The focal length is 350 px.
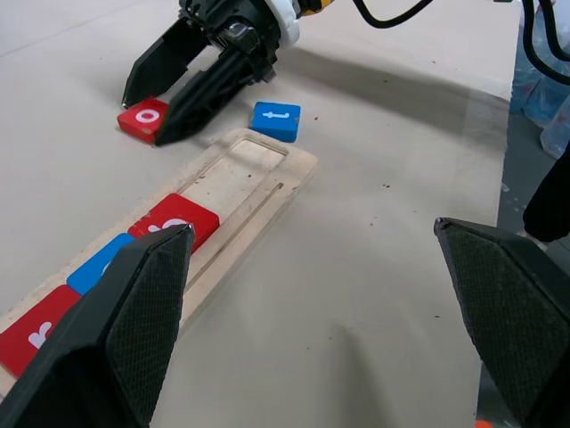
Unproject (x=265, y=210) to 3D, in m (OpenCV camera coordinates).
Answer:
(-0.011, -0.001, 0.179)

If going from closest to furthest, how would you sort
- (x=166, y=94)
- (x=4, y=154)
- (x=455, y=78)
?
(x=4, y=154)
(x=166, y=94)
(x=455, y=78)

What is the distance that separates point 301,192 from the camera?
0.193m

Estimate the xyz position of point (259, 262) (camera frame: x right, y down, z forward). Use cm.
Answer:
(-1.3, 2.2, 16.0)

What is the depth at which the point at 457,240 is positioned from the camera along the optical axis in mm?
90

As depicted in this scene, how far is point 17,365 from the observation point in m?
0.115

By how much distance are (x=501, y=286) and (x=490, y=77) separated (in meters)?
0.307

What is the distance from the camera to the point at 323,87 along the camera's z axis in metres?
0.273

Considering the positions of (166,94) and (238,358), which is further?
(166,94)

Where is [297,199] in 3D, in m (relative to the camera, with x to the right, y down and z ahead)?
(0.005, -0.007, 0.189)

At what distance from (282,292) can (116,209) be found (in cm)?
9.6

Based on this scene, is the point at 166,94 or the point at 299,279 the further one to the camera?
the point at 166,94

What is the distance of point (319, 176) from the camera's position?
0.665 feet

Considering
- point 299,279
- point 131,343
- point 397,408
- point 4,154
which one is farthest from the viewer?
point 4,154

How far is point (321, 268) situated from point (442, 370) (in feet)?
0.202

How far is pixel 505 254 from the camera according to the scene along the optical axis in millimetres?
73

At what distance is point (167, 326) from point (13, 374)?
0.077m

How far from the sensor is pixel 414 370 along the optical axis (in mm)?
131

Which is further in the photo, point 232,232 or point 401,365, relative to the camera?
point 232,232

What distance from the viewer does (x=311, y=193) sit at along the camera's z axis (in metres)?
0.193

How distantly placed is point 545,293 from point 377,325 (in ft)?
0.286

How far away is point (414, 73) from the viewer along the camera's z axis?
0.994 ft

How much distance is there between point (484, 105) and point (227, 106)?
20.0 centimetres
